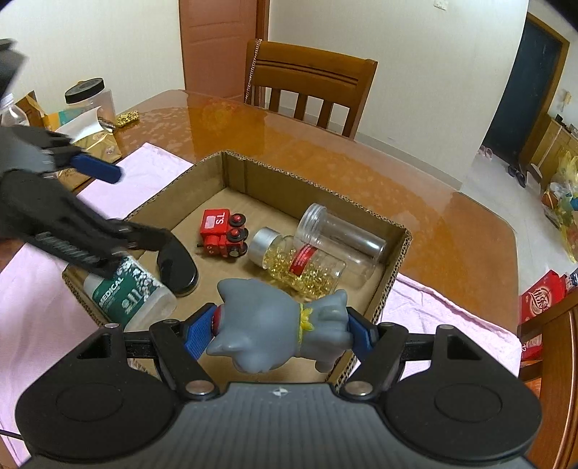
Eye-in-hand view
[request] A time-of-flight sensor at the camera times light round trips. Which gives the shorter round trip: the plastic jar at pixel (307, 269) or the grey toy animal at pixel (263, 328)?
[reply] the grey toy animal
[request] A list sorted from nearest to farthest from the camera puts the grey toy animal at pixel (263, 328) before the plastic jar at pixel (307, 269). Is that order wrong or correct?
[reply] correct
